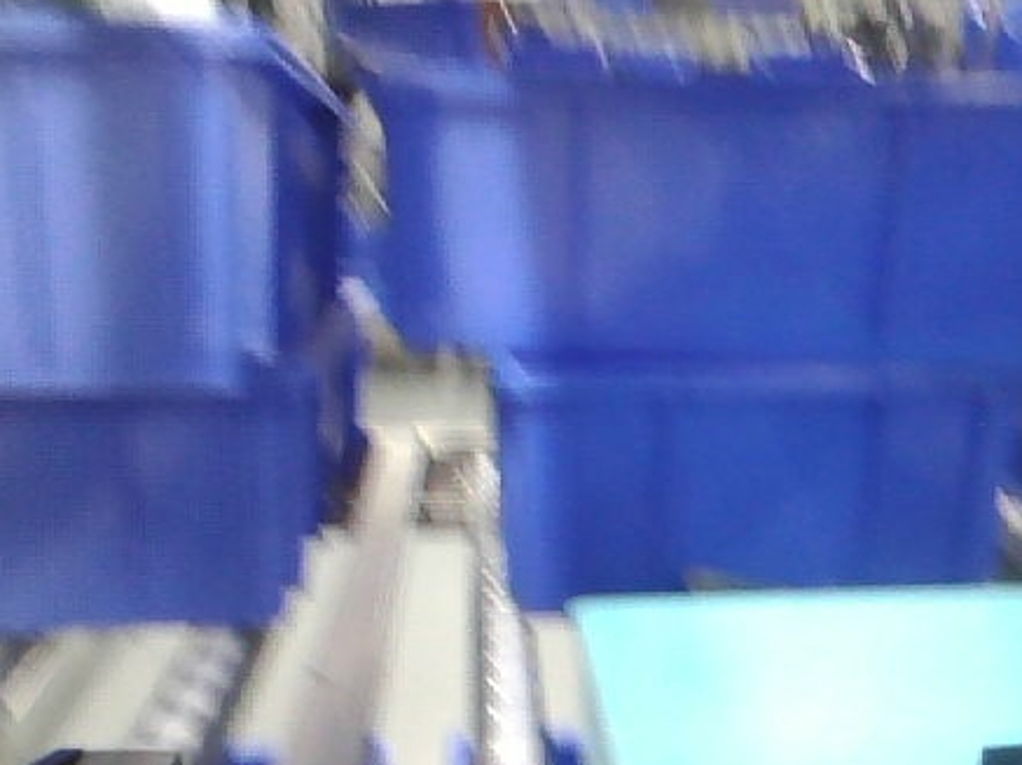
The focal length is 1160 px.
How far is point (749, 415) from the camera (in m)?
0.698
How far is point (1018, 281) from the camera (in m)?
0.685
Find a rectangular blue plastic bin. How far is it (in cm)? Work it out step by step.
Pixel: (651, 480)
Edge pixels: (503, 488), (995, 488)
Span in the image = 995 - 503 = 492 px
Real span ≈ 31.1 cm
Distance = focal length · real span / span in the image = 1160 · 31.1 / 492 = 73.3 cm
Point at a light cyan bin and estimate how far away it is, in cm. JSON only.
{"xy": [791, 738], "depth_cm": 52.8}
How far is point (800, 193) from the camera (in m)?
0.665
